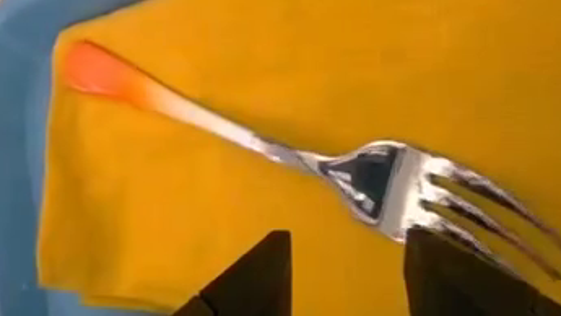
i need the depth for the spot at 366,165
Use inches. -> 5.3 in.
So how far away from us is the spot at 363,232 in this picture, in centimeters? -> 14.0 cm.
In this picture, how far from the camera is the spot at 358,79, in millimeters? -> 136 mm.
